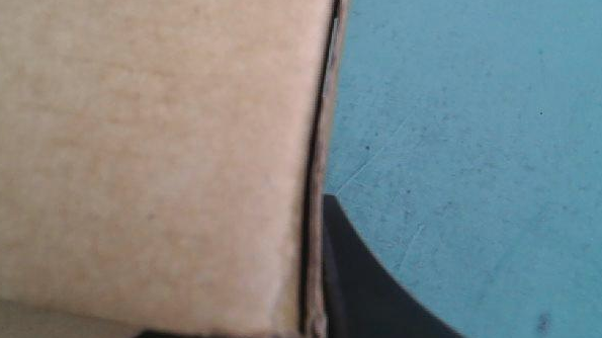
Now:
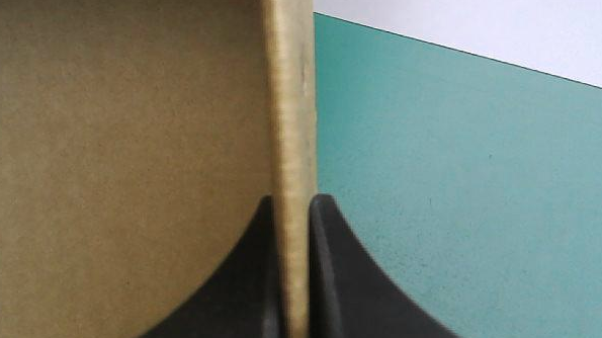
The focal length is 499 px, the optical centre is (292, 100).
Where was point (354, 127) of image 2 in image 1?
out of view
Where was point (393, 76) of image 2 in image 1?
out of view
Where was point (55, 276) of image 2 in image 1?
out of view
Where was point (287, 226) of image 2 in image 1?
moved
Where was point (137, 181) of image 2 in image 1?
out of view
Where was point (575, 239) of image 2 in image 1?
out of view
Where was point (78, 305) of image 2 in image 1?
out of view
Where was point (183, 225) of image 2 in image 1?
out of view
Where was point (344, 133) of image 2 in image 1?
out of view
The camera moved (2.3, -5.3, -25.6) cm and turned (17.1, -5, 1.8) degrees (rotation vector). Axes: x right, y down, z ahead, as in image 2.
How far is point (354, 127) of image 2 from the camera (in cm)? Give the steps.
Match in image 1: out of view, so can't triangulate
Estimated depth ~ 59.3 cm
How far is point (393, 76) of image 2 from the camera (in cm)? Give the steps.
Match in image 1: out of view, so can't triangulate
Estimated depth ~ 63.3 cm
